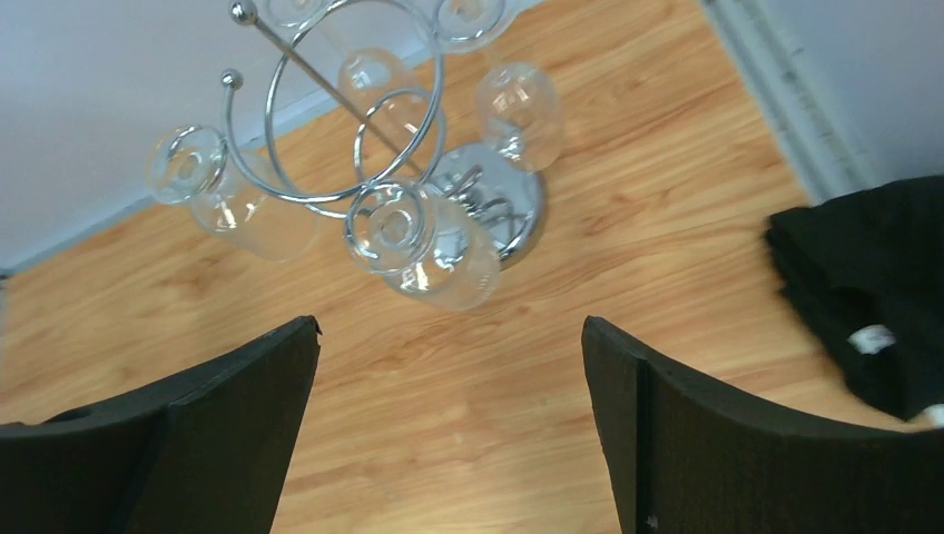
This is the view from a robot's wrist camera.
* **lens-to-black cloth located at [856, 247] distance:** 322 millimetres
* **the black cloth lateral side relative to the gripper:** right
